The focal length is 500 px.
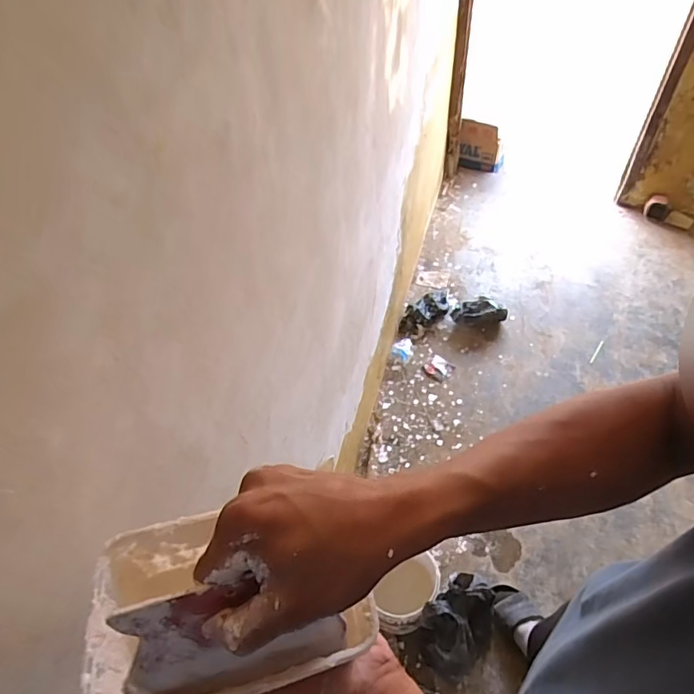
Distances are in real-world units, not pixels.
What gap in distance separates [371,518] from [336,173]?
28.16 inches

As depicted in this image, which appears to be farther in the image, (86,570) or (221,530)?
(86,570)

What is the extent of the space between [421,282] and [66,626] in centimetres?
170.7

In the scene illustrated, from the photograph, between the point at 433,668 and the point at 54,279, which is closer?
the point at 54,279

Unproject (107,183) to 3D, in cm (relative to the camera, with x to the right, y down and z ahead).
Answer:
(-15.3, -10.4, 37.4)

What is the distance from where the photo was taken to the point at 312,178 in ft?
2.540

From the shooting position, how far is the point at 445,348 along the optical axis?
1716mm

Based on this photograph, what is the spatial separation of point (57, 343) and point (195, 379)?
0.620 ft

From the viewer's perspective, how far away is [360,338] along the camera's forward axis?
1.214 metres

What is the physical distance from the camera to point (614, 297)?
5.999 feet

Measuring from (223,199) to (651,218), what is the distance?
2.192m

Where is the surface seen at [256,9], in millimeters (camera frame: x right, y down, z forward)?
(-81, -327, 552)

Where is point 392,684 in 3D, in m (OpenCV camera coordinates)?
(0.032, 0.232, 0.316)

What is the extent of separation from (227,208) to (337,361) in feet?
1.889

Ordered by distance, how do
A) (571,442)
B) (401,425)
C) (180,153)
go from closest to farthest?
(571,442), (180,153), (401,425)

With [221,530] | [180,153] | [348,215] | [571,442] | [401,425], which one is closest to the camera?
[221,530]

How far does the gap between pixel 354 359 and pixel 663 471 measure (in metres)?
0.904

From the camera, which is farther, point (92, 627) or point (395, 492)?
point (92, 627)

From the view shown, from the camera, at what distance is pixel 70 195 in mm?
347

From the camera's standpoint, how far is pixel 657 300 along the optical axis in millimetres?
1809

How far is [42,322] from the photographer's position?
0.339 meters

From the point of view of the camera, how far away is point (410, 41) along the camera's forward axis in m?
1.188

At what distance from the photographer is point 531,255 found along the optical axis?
2006mm
